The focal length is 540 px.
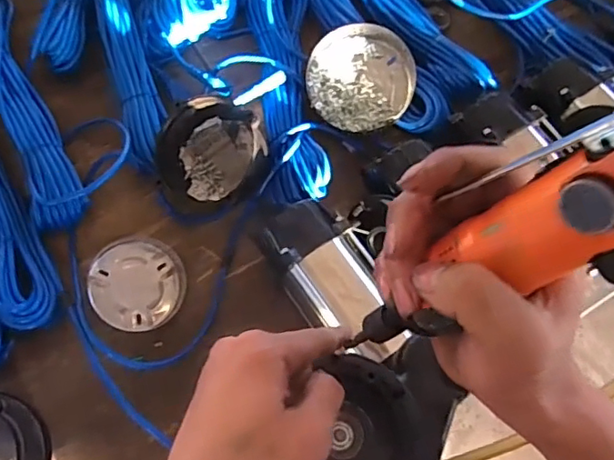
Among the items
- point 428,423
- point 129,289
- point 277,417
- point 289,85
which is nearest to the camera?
point 277,417

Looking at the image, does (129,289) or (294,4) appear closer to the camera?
(129,289)

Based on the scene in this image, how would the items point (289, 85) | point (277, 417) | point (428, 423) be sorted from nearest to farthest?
point (277, 417), point (428, 423), point (289, 85)

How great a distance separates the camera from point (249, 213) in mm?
670

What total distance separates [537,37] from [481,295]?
27.13 inches

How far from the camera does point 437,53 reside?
2.450ft

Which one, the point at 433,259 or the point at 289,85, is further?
the point at 289,85

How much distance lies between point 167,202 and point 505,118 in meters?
0.42

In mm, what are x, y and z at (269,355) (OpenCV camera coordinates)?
(-20, 65, 279)

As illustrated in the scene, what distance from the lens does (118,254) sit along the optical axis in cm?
61.4

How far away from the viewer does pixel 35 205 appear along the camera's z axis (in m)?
0.62

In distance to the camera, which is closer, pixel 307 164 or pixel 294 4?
pixel 307 164

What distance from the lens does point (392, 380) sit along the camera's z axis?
0.37 metres

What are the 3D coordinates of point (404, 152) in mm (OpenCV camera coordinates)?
(113, -91, 639)

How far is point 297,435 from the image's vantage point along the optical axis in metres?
0.27

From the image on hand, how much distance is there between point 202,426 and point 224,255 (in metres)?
0.41

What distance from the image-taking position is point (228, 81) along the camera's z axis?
2.379ft

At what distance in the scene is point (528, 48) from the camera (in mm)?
767

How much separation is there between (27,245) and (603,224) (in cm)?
61.1

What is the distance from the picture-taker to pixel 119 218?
66.6 centimetres

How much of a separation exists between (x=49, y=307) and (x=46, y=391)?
0.10 meters

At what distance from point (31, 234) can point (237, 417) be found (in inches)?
18.77

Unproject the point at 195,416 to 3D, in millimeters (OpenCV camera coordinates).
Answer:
(-58, 97, 276)
